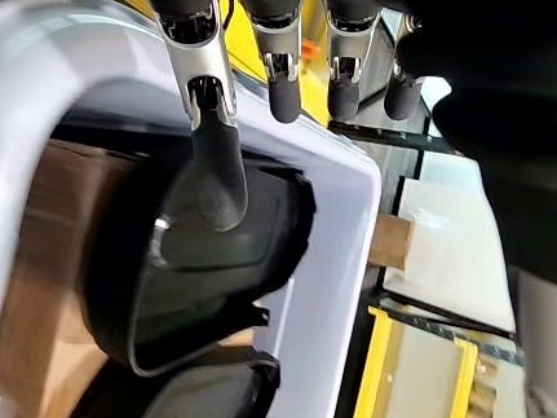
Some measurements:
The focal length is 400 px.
Distance between the spot at pixel (318, 194) and the spot at pixel (13, 293) please
In cm, please.
31.0

Camera-wise, the spot at pixel (318, 194) or the spot at pixel (553, 282), which is closer?
spot at pixel (553, 282)

What depth does the camera see the spot at pixel (175, 298) at? In cm, please.
28.8

For this image, determine the depth of the spot at pixel (282, 325). In cm, please.
47.2

The spot at pixel (13, 293) closer than 50 cm to the lens? (Y/N)
Y

